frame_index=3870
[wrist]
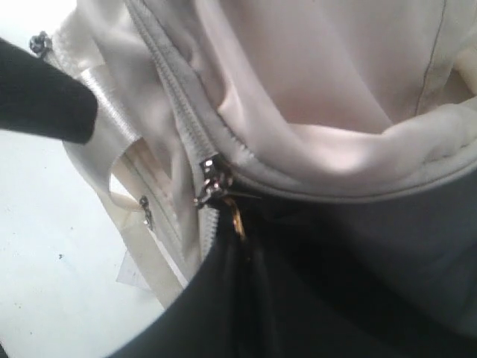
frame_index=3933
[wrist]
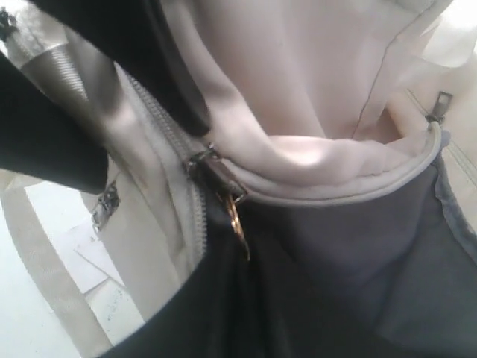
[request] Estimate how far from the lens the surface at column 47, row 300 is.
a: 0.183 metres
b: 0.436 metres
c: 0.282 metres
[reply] c
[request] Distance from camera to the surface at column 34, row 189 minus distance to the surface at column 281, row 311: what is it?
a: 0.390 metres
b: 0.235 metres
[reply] b
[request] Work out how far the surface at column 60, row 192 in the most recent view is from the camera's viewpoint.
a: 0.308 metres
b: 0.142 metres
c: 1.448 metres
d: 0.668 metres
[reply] a
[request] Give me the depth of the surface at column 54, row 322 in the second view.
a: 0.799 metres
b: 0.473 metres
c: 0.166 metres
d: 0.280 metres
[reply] d
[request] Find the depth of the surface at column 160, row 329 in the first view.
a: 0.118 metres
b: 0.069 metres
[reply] b
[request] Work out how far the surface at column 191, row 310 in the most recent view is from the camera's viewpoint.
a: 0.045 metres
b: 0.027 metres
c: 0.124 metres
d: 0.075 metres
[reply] d
